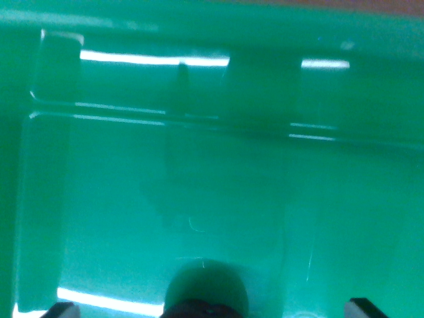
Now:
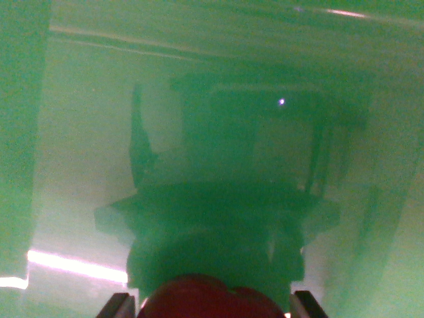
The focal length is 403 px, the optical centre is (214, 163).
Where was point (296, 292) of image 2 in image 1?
on the gripper
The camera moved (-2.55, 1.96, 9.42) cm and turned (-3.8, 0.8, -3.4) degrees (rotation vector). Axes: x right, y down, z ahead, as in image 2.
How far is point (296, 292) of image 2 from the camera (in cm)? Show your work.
Match in image 1: it moves with the camera, so can't triangulate
Estimated depth ≈ 14.5 cm
